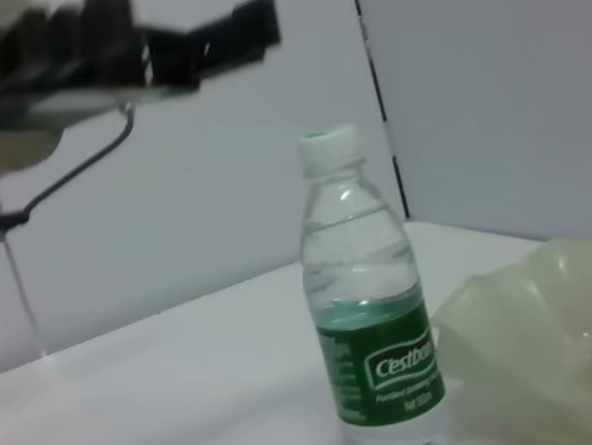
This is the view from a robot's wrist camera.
* **3D dist point x=448, y=85 to point x=400, y=163:** 15cm
* **point x=578, y=382 camera distance:** 50cm
* **point x=479, y=127–point x=578, y=382 distance:** 36cm
